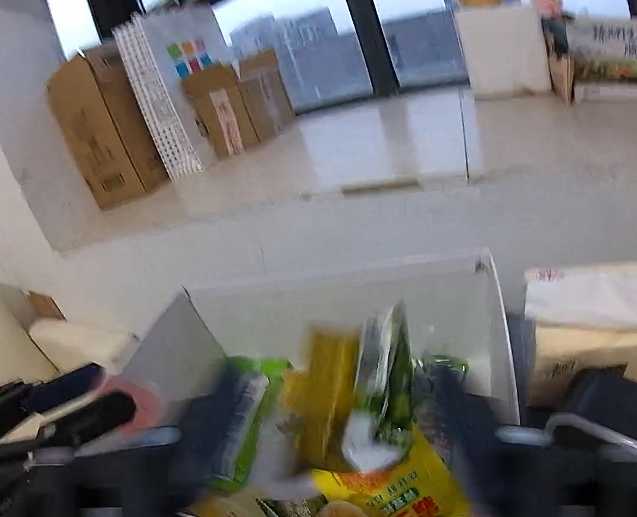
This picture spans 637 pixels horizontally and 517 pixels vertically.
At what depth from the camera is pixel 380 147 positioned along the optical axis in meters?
0.497

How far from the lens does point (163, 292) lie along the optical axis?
63.2 centimetres

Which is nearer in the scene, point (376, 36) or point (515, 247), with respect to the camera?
point (515, 247)

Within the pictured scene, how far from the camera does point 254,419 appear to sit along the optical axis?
0.313 metres

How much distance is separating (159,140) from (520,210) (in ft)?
2.447

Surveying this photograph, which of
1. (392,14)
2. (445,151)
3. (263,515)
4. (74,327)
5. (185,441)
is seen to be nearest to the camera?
(185,441)

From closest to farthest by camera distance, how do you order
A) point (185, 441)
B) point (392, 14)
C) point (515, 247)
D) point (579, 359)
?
point (185, 441) → point (579, 359) → point (515, 247) → point (392, 14)

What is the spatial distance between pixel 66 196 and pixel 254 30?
0.659 m

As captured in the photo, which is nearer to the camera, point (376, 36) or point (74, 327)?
point (376, 36)

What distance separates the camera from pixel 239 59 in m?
0.902

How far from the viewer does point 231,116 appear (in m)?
0.737

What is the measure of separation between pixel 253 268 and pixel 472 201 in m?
0.304

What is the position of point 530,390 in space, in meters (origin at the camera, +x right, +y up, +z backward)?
(0.161, -0.100, -0.231)

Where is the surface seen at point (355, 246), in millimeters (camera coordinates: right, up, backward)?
(44, 14, -432)

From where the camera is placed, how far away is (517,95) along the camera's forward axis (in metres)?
0.565

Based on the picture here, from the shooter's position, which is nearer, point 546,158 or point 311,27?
point 546,158

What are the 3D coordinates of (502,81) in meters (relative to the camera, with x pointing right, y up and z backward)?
(0.339, 0.335, -0.561)

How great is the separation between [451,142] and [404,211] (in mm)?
135

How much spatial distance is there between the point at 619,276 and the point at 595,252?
0.176m

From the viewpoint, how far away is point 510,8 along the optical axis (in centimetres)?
46.9

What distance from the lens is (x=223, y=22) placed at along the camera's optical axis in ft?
2.772

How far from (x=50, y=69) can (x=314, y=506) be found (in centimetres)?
109.1

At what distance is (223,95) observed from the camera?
0.709 meters
